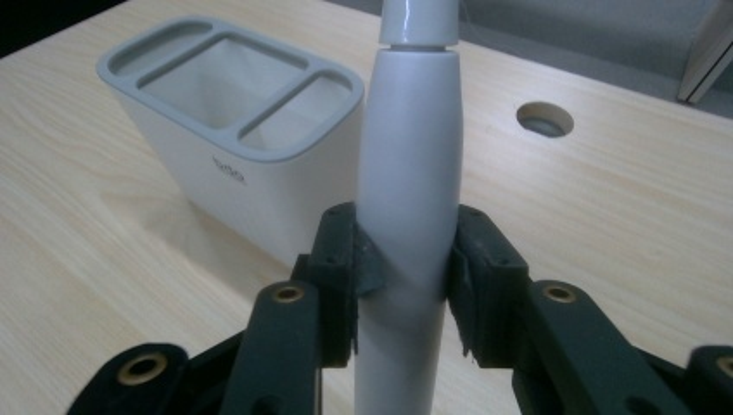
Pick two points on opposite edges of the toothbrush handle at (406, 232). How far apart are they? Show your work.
Real span ≈ 2.1 cm
Edge pixels: (364, 230), (453, 235)
Span in pixels = √((453 - 364)² + (235 - 230)²) = 89 px
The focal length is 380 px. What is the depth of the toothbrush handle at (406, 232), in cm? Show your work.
Depth = focal length × real span / span in pixels = 380 × 2.1 / 89 = 9.0 cm
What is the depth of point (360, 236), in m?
0.090
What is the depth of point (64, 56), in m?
0.421
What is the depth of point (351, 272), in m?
0.075
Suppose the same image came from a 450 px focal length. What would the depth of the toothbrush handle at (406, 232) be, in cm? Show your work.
Depth = focal length × real span / span in pixels = 450 × 2.1 / 89 = 10.6 cm
